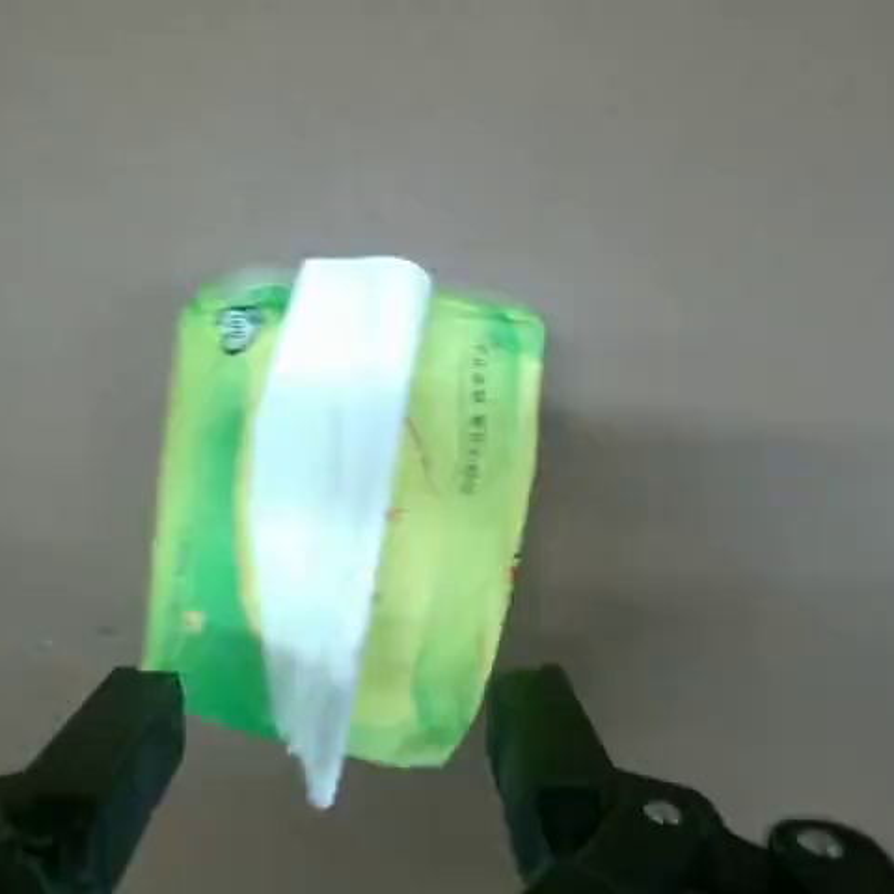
what length is the white tissue
=> 12.3 cm
Give me the depth of the green pack.
=> 19.3 cm
